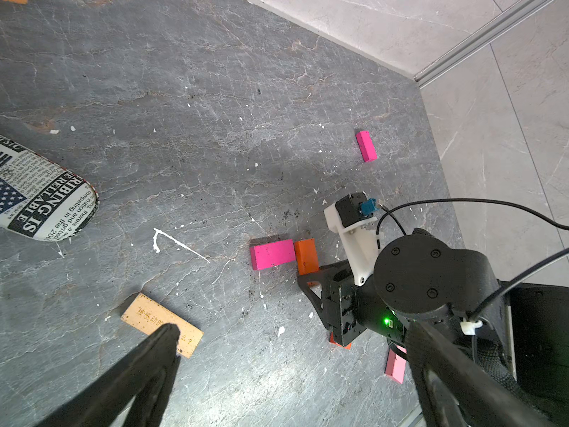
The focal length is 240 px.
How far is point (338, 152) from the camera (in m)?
0.46
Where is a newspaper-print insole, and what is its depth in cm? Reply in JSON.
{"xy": [14, 190], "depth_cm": 18.6}
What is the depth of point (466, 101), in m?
0.71
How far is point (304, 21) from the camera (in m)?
0.52
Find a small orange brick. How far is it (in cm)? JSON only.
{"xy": [305, 248], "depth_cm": 34.4}
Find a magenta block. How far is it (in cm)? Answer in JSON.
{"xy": [272, 254], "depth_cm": 31.5}
